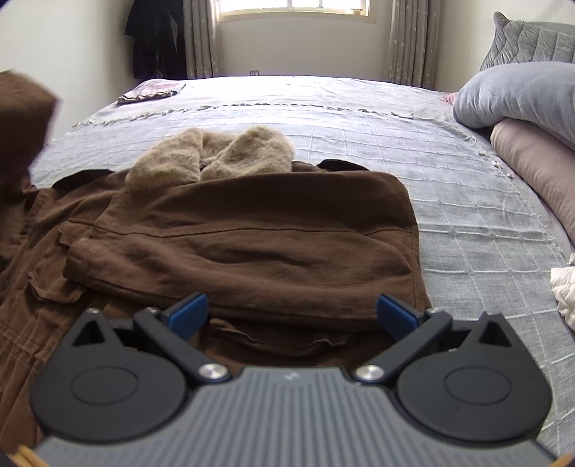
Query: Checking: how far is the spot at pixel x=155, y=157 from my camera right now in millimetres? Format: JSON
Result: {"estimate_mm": 360}
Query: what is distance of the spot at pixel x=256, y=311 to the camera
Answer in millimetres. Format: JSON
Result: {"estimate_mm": 199}
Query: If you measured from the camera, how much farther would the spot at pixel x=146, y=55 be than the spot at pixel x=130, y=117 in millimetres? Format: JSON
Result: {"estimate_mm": 867}
